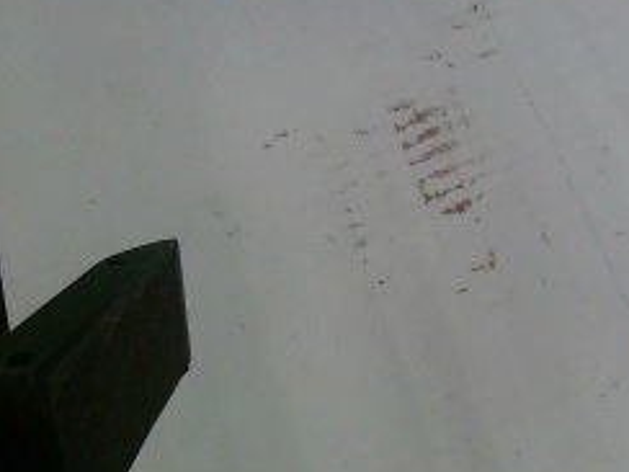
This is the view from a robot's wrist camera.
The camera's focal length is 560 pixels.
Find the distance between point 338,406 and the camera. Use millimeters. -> 273 millimeters
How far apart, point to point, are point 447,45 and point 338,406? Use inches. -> 8.2 inches
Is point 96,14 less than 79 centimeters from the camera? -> yep
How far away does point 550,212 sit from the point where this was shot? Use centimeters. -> 28.4 centimeters
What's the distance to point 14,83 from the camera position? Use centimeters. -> 34.6 centimeters
